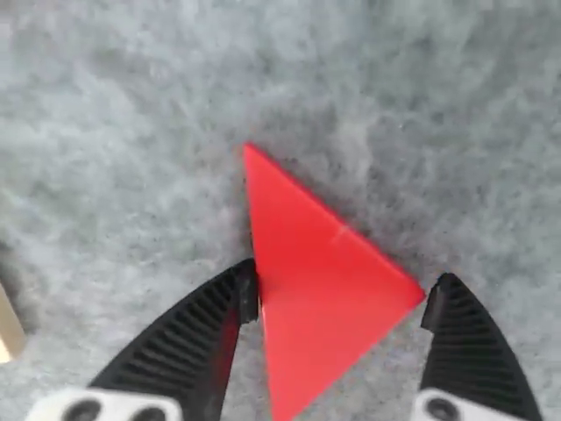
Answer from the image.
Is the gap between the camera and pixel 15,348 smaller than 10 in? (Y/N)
Y
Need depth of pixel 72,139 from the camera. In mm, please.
approx. 109 mm
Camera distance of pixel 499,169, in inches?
approx. 4.3 in
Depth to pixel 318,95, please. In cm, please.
approx. 10.3 cm
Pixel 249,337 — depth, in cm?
approx. 12.9 cm
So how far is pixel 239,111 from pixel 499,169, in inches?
approx. 2.9 in
